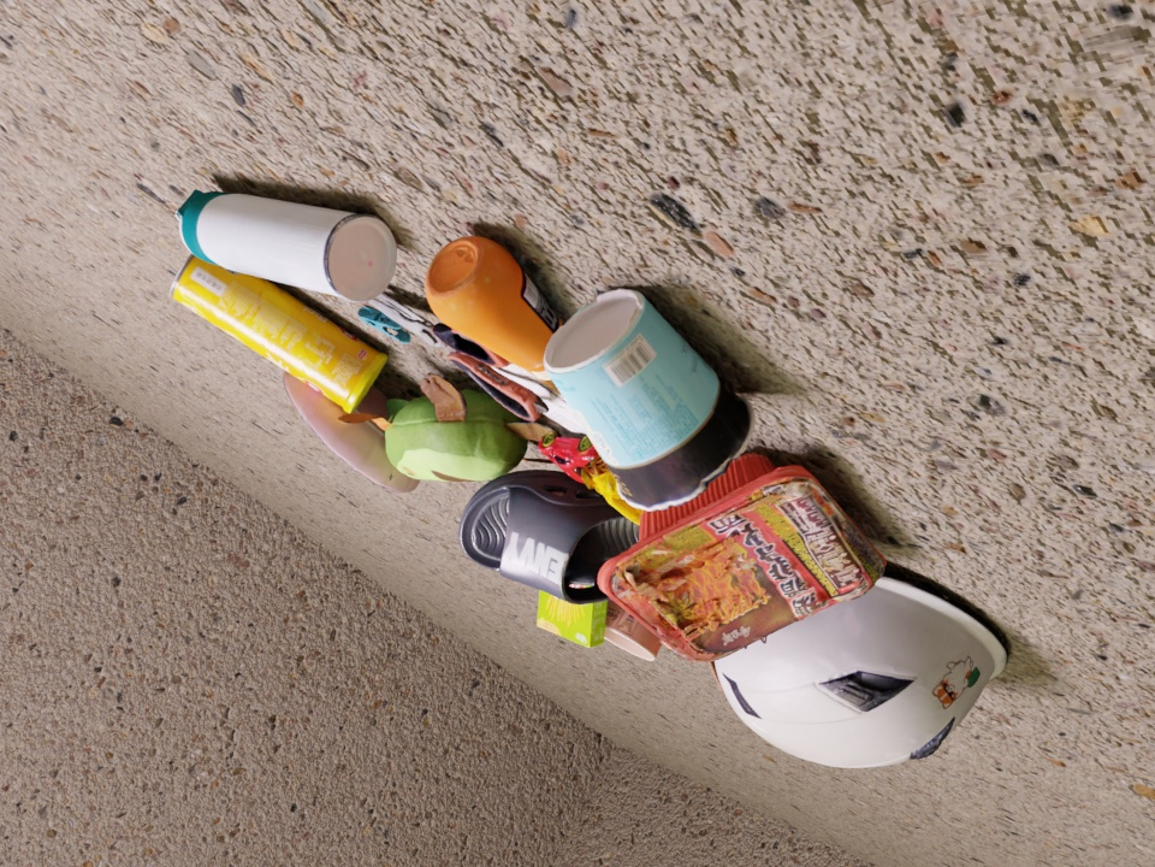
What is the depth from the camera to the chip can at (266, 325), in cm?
111.6
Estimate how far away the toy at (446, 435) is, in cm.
108.2
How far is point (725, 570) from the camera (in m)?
0.825
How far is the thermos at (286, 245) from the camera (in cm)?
89.7
